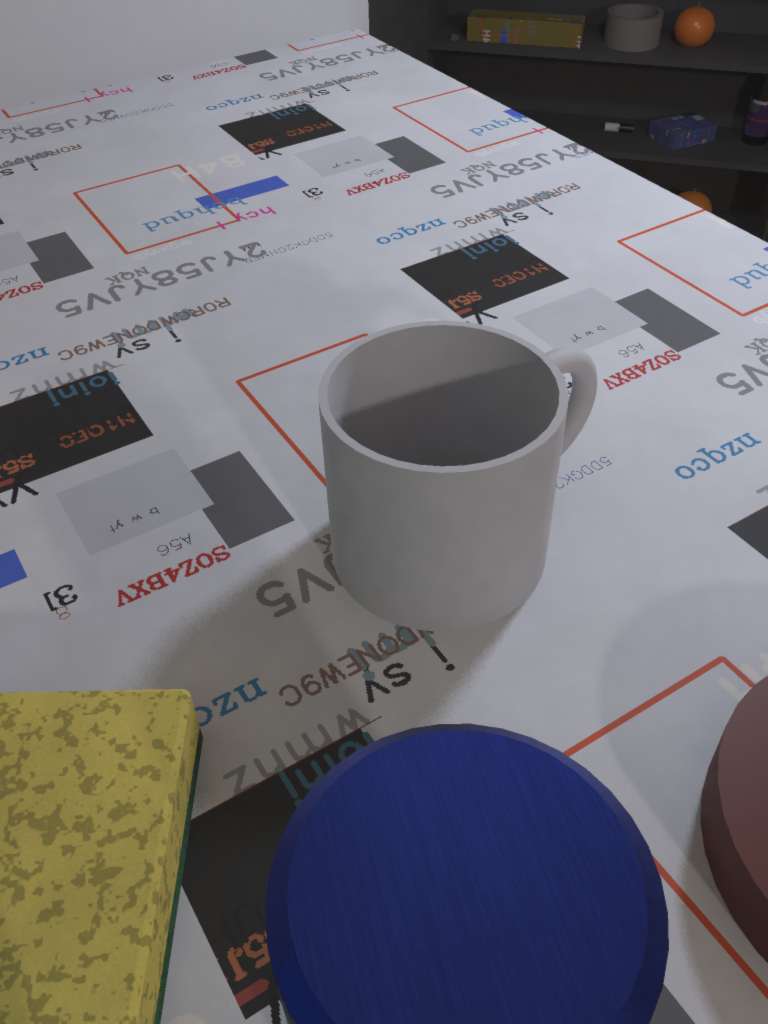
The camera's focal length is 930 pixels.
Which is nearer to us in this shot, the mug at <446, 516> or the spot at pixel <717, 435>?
The mug at <446, 516>
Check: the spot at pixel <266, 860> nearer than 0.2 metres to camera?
No
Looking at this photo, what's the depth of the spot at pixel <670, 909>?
0.269 metres
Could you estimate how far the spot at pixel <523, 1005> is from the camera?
0.139 metres
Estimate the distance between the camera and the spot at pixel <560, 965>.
0.143 metres
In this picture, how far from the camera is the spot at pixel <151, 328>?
0.491 metres
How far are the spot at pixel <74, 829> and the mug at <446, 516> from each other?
0.144 metres
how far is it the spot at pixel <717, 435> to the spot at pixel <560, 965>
0.319 metres
